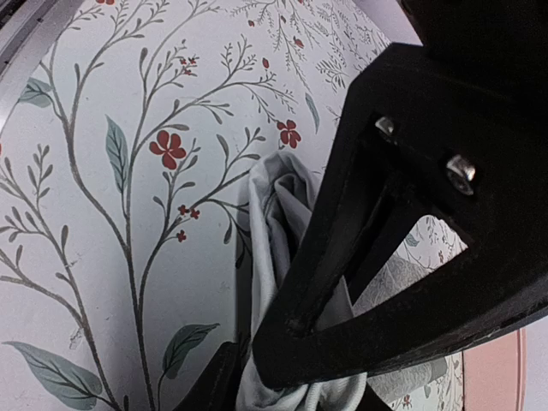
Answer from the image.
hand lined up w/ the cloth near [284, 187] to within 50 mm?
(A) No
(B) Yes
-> (B) Yes
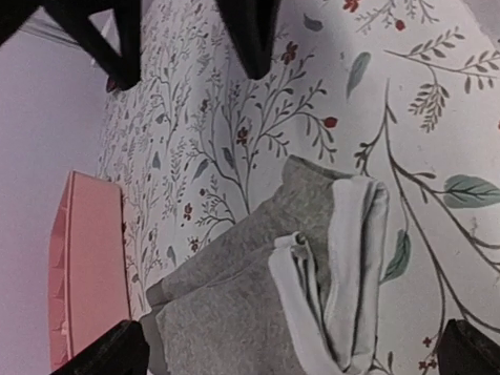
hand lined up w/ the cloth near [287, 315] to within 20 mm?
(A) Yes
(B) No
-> (B) No
